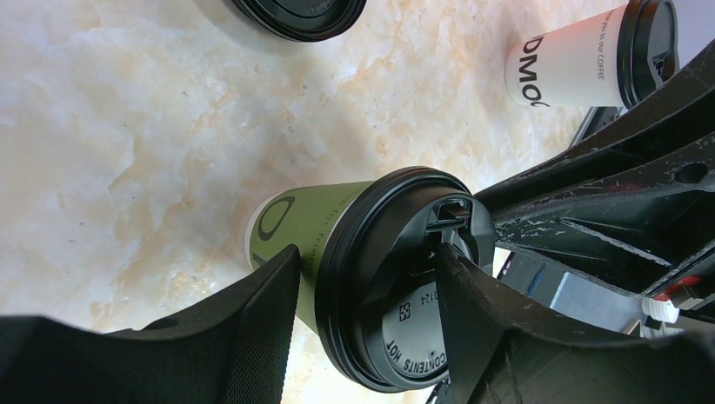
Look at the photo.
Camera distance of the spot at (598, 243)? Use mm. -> approximately 160 millimeters
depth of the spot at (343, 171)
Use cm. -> approximately 25.8 centimeters
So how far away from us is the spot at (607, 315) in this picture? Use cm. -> approximately 60.1 centimeters
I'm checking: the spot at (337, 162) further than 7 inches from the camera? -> yes
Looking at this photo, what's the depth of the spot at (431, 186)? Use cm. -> approximately 14.2 centimeters
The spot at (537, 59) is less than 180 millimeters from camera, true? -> no
